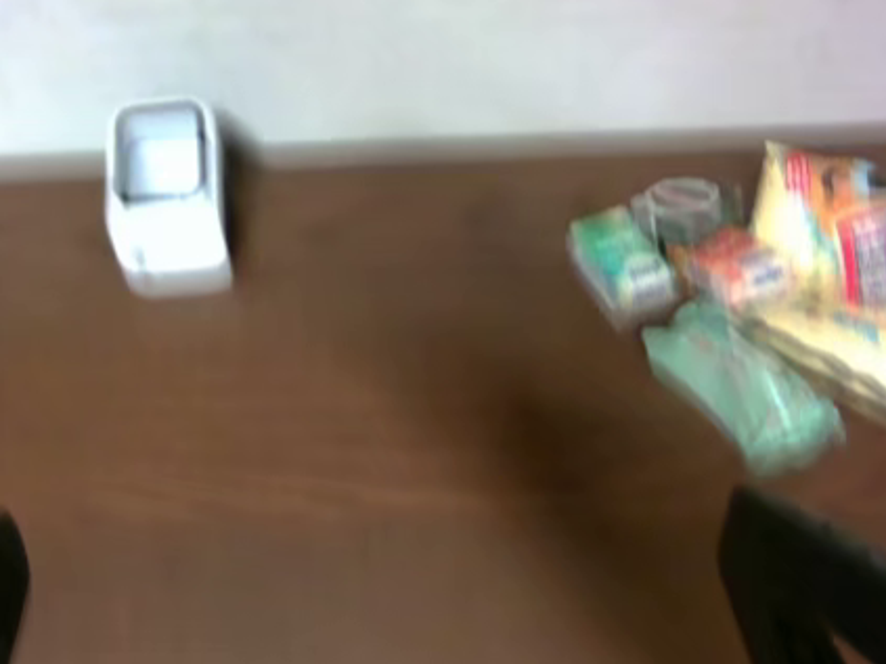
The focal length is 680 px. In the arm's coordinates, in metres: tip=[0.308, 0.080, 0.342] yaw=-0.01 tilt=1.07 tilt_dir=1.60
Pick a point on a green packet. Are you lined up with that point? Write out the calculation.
Green packet: at (767, 409)
Spot straight below the gripper: below the image
Offset right in the image ≈ 0.237 m
Offset up in the image ≈ 0.179 m
Image right, in the arm's axes = (cos(yaw), sin(yaw)) = (cos(-0.01), sin(-0.01)) = (1.000, -0.010)
Image up, in the arm's axes = (-sin(yaw), cos(yaw)) = (0.010, 1.000)
Move = offset right * image right + offset up * image up = 0.237 * (1.000, -0.010) + 0.179 * (0.010, 1.000) = (0.239, 0.177) m
Goal = tip + move = (0.308, 0.080) + (0.239, 0.177) = (0.547, 0.257) m
Length of the move = sqrt(0.239^2 + 0.177^2) = 0.297 m
Lined up (within 0.02 m)? 0.297 >= 0.02, so no
